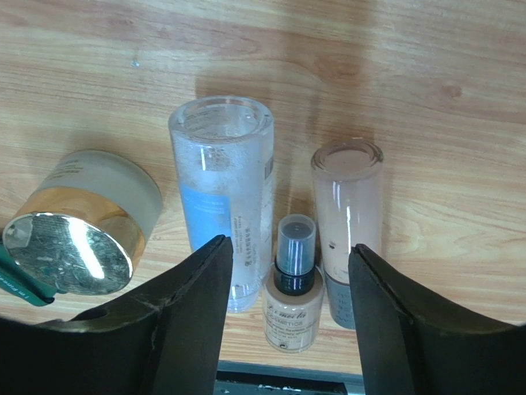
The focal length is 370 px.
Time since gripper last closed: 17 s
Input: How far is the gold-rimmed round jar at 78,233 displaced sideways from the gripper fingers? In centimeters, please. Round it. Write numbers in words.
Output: Nine centimetres to the left.
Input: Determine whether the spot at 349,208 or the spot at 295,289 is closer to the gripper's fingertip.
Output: The spot at 349,208.
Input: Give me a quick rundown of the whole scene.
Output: Several cosmetic-style containers are lying on a light wood-grain surface, with a gold-banded one off to the left and a group of three near the middle. Two dark gripper fingers reach in from the bottom edge. There's also a bit of something green at the left edge.
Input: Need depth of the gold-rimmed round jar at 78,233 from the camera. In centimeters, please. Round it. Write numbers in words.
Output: Sixteen centimetres.
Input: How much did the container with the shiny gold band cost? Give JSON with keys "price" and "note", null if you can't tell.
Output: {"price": null, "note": "can't tell the price from the photo"}
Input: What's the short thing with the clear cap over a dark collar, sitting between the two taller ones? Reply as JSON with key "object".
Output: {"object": "small cosmetic bottle"}
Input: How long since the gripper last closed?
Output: 17 s
